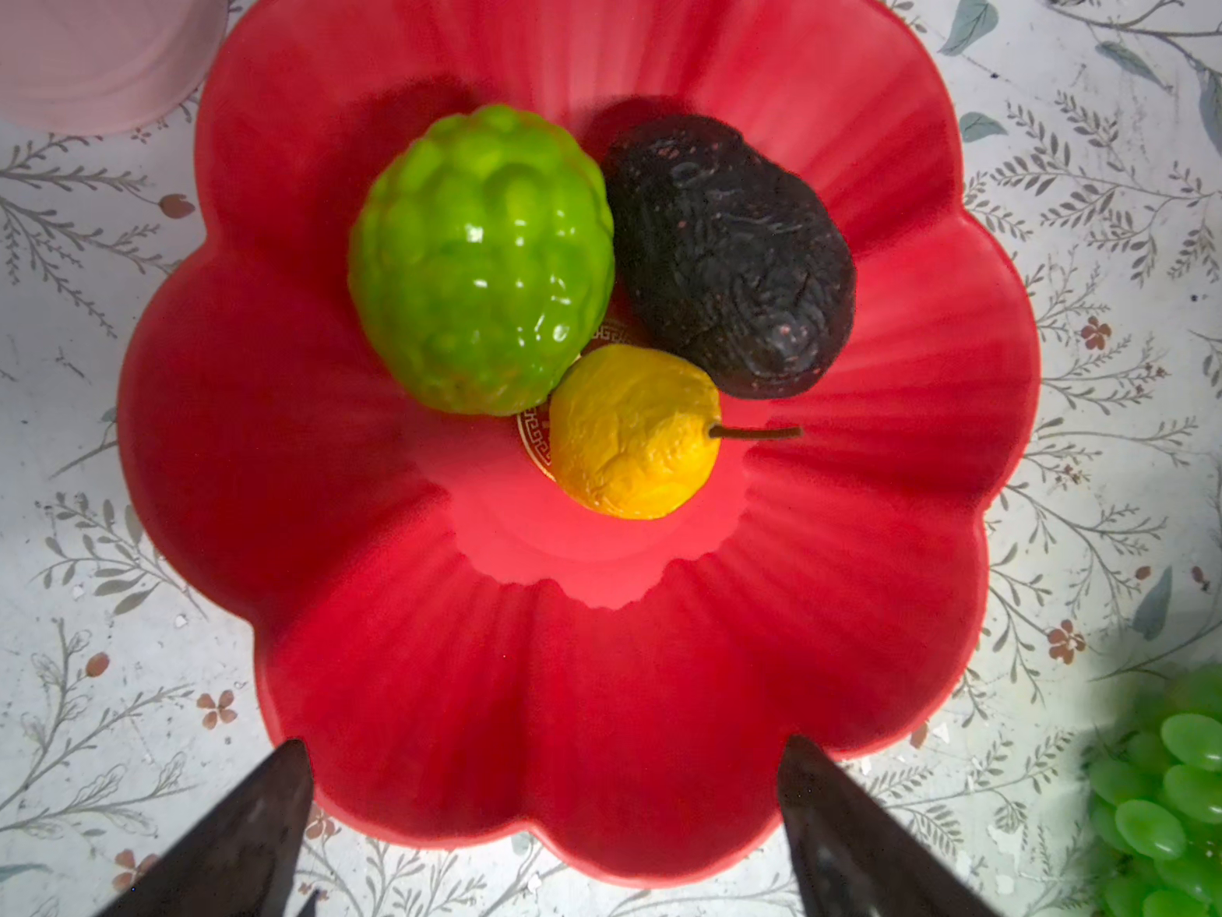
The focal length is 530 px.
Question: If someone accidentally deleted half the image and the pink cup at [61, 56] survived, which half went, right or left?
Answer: right

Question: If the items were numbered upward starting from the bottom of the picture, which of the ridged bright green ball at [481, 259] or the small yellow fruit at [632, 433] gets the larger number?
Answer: the ridged bright green ball

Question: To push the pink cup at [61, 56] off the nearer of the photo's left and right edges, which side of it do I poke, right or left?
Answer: right

